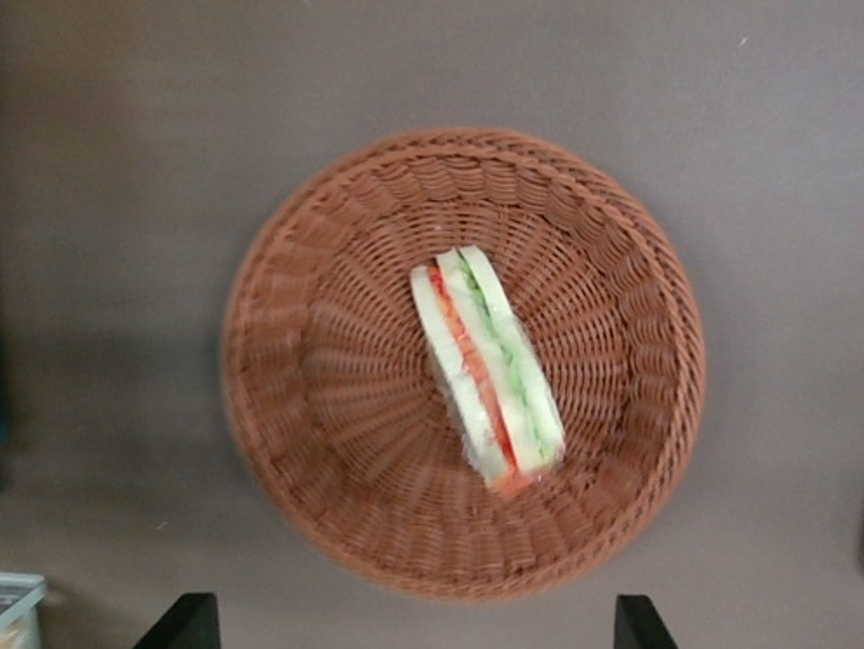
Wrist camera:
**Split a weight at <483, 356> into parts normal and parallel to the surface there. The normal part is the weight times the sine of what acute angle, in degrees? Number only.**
46

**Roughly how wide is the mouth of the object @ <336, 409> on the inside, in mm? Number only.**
276

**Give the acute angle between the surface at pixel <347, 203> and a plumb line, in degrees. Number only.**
30

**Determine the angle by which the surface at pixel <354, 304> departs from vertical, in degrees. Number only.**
80

